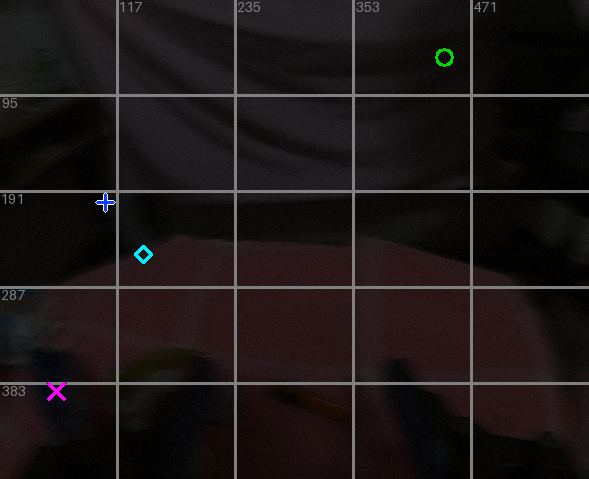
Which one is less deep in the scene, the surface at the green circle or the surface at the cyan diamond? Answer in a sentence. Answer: The surface at the cyan diamond is closest.
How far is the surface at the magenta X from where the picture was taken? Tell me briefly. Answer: Somewhere near 11.2 cm.
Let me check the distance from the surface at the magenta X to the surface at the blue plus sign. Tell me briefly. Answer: Looks like 126.0 cm.
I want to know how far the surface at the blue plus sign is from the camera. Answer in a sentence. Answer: It's 114.6 cm away.
